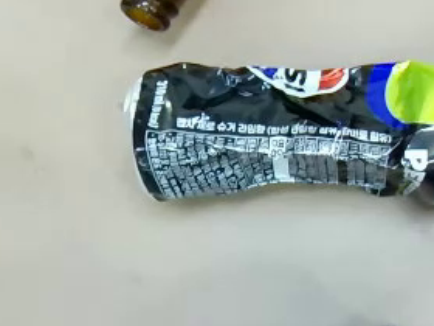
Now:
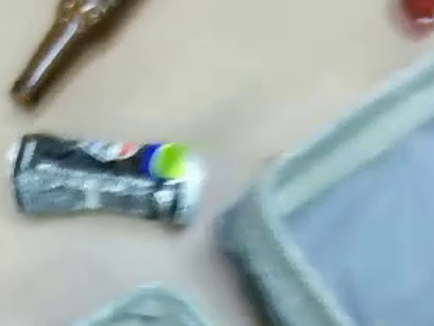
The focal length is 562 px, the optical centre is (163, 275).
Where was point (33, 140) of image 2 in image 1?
[163, 78]
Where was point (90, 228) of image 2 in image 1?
[277, 218]
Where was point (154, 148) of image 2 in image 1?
[384, 70]
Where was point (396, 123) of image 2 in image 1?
out of view
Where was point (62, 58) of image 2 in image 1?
out of view
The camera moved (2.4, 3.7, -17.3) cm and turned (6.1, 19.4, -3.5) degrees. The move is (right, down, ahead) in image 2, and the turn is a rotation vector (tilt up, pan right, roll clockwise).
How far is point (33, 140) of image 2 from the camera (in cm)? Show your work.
Match in image 1: (163, 78)
Lens distortion: too large to triangulate
Depth by eye ≈ 37.9 cm
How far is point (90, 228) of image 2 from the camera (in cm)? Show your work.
Match in image 1: (277, 218)
Lens distortion: small
With the camera's turn undone = (277, 218) rotated by (-6.1, -19.4, 3.5) degrees = (86, 280)
Parallax in y = 280 - 228 = 52 px
Pixels from centre = 280 - 275 = 5 px
Depth = (focal length · move down - pixels from centre · move ahead) / parallax = (562 · 3.7 - 5 · (-17.3)) / 52 = (2079.4 - (-86.5)) / 52 = 2165.9 / 52 = 41.7 cm
